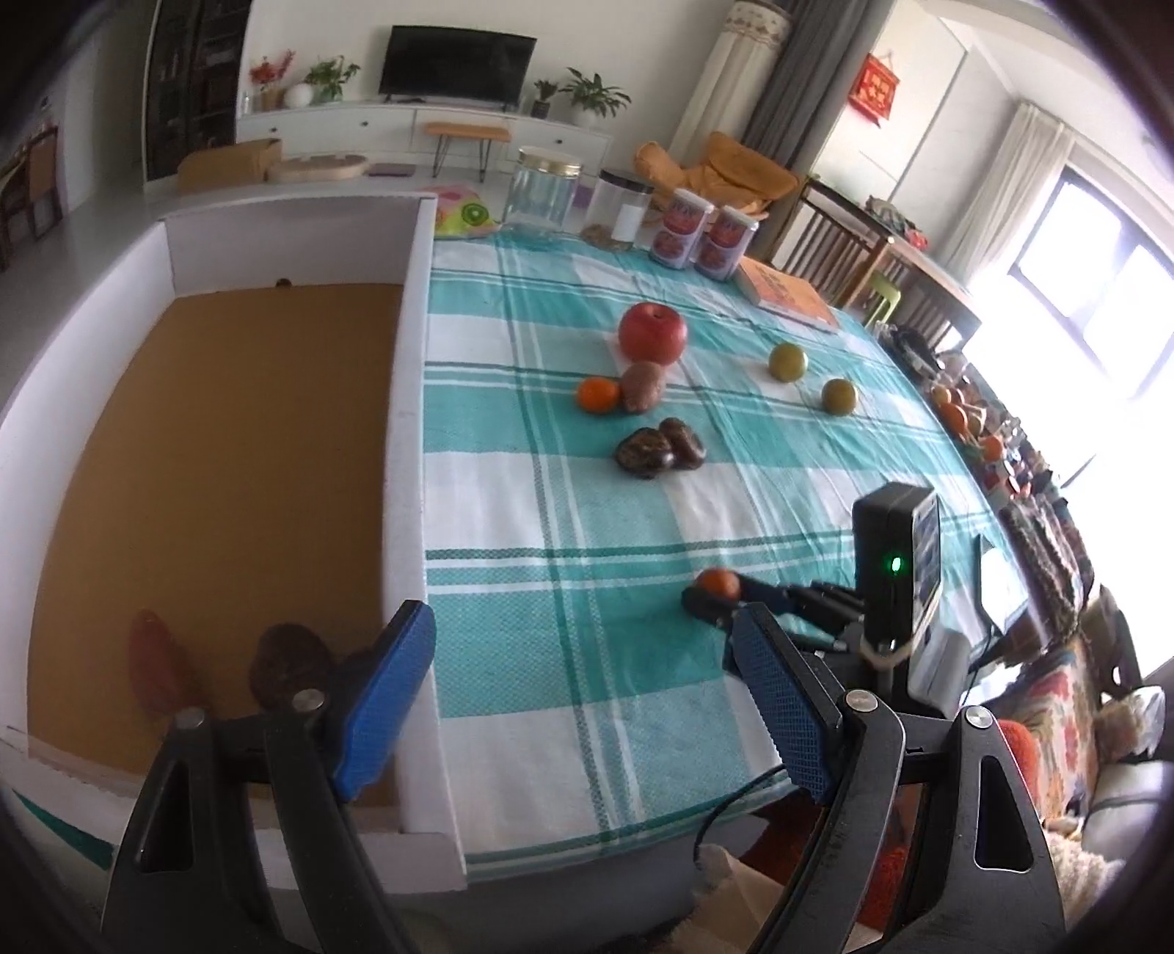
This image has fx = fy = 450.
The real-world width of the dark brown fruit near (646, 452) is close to 1.7 in.
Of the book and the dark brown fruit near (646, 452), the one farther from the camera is the book.
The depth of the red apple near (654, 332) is 15.7 in.
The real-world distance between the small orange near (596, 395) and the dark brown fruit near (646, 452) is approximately 2.6 in.
